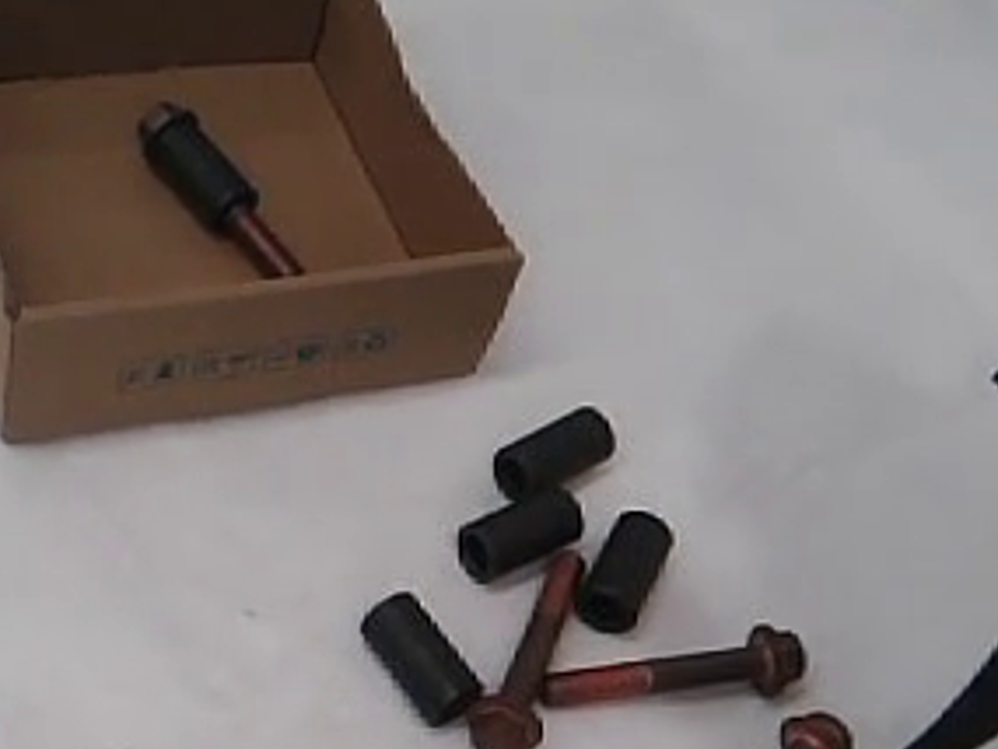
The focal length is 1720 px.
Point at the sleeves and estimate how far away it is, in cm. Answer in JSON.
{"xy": [551, 453], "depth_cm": 48.6}
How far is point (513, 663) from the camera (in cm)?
45.2
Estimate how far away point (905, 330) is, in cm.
56.2
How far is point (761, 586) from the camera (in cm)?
49.4
